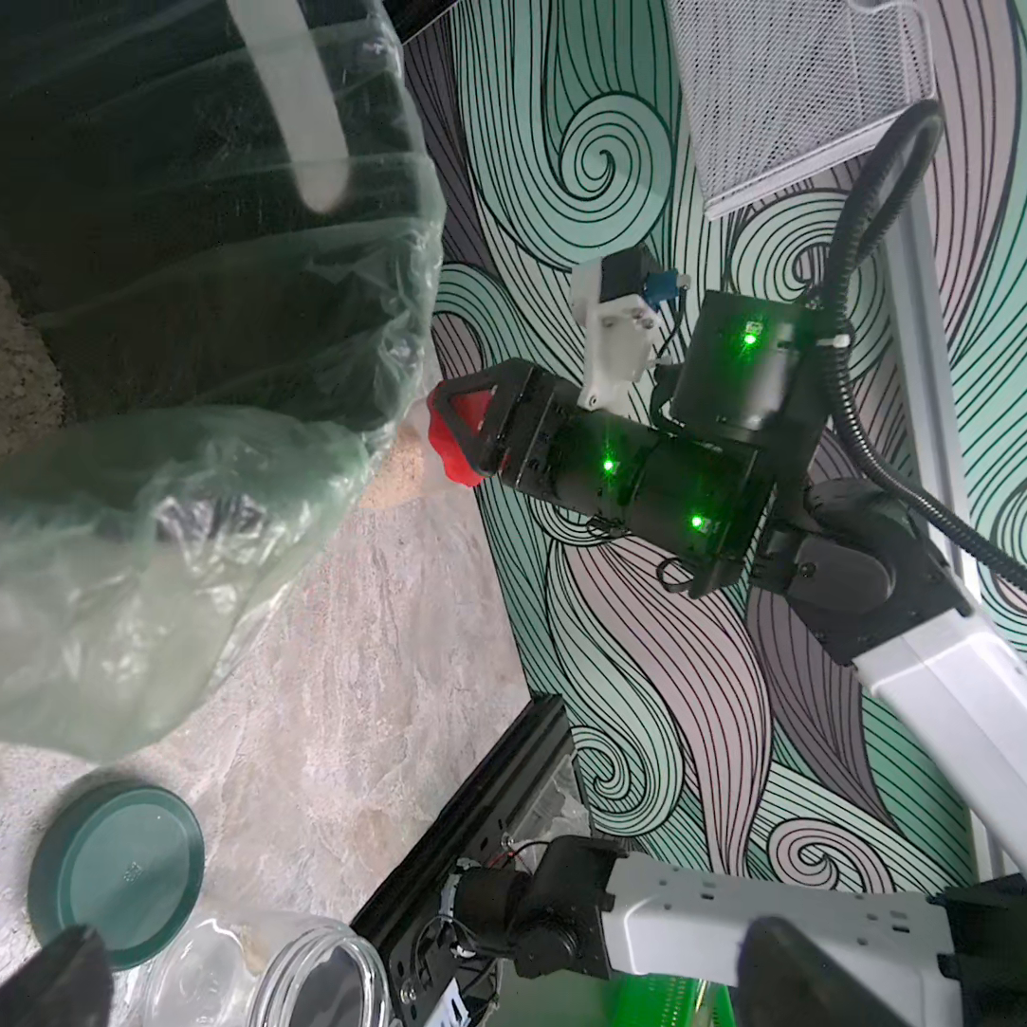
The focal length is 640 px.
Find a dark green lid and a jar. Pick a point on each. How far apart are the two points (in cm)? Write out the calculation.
Dark green lid: pixel (116, 867), depth ≈ 31.2 cm
Jar: pixel (267, 998), depth ≈ 29.1 cm
Gap in the image plane ≈ 9.2 cm
Depth gap = 31.2 - 29.1 = 2.1 cm
Total distance = √(gap in the image plane² + depth gap²) = √(9.2² + 2.1²) = 9.4 cm
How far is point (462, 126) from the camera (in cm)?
66.7
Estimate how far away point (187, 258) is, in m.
0.21
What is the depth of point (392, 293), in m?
0.17
